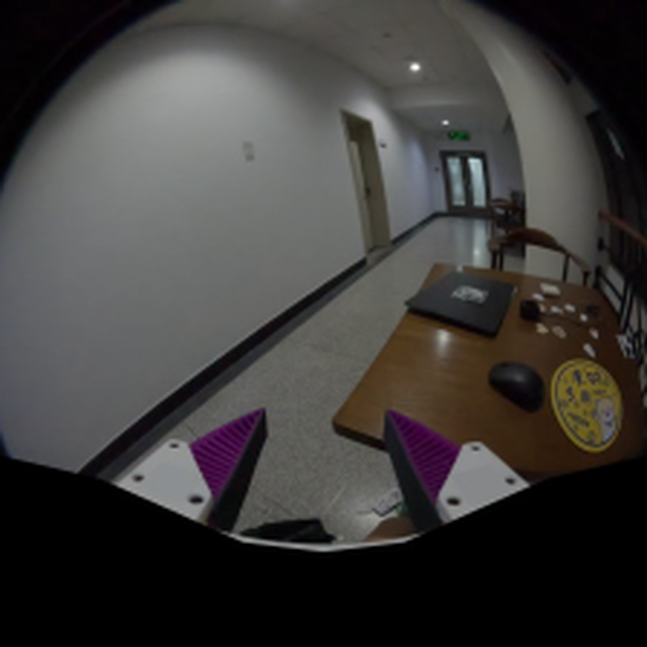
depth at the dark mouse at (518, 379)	28.6 centimeters
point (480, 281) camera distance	63.6 centimeters
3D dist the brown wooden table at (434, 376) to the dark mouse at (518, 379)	14.5 centimeters
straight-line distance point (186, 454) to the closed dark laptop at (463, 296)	64.4 centimeters
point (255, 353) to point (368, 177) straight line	308.8 centimeters
